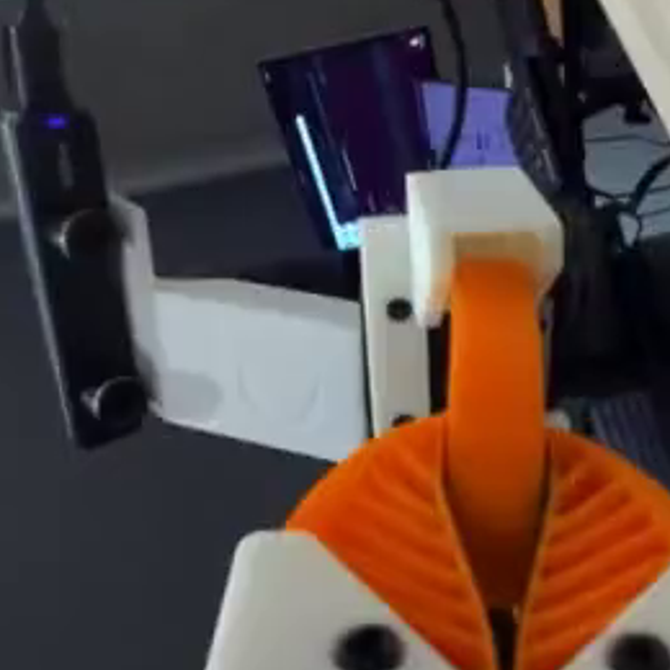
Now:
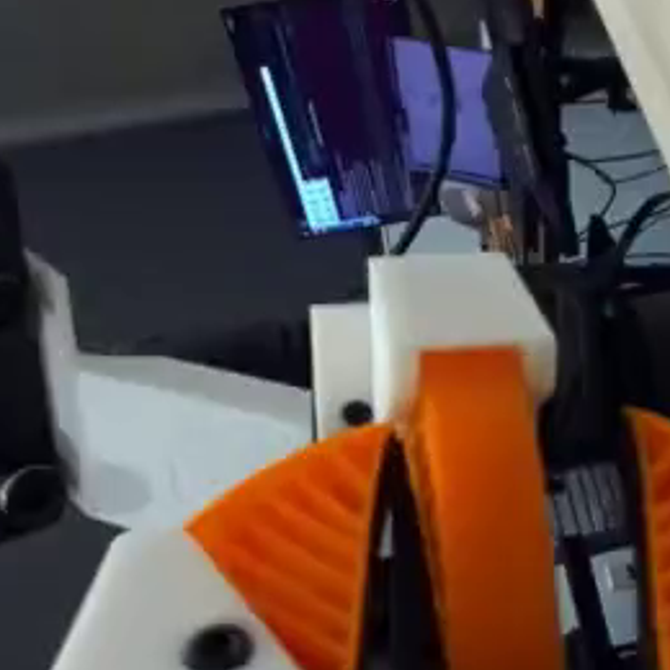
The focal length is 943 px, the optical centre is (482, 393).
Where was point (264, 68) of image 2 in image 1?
[299, 117]
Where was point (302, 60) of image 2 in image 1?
[334, 104]
